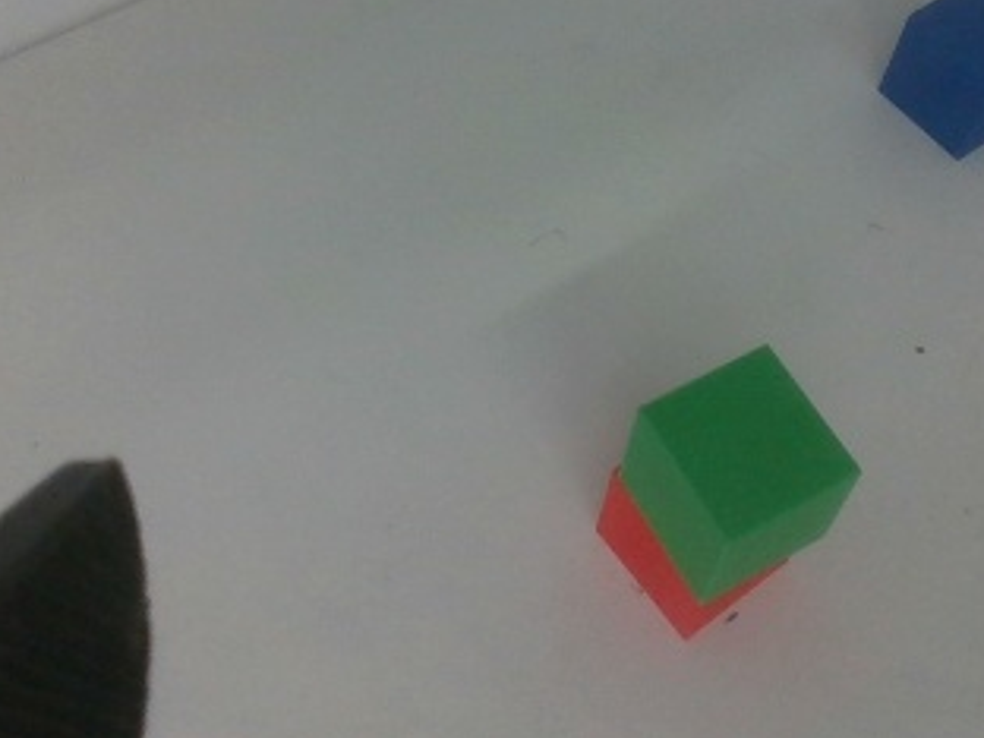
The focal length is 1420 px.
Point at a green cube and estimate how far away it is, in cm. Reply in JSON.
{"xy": [739, 468], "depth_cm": 42.4}
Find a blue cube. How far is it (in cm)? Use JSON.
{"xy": [976, 58], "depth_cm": 60.8}
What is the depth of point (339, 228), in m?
0.60
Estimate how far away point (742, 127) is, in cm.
64.5
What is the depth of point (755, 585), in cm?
50.3
